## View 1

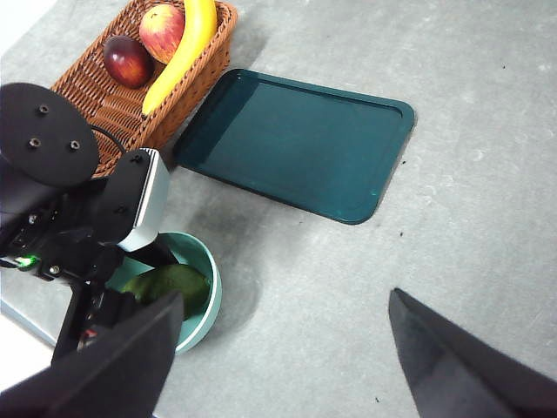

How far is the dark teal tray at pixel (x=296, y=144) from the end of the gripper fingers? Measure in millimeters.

356 mm

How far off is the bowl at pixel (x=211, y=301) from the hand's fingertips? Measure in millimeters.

230 mm

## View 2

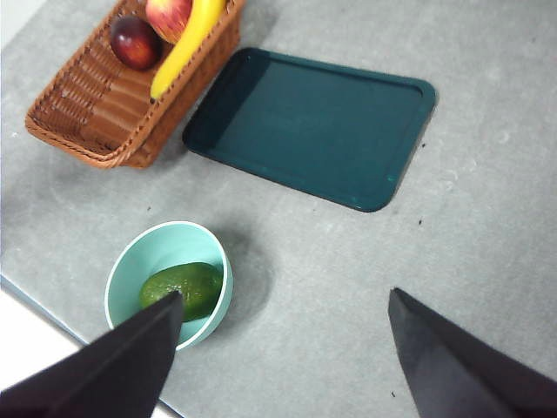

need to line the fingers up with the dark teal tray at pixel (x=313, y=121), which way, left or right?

right

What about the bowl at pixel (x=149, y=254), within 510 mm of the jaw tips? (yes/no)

yes

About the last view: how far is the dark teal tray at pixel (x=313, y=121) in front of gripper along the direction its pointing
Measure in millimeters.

346 mm

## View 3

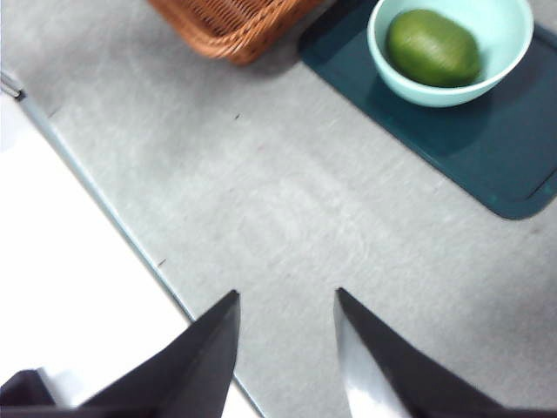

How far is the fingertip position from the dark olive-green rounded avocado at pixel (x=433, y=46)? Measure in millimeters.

276 mm

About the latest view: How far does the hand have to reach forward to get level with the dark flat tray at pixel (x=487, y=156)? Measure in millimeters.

217 mm

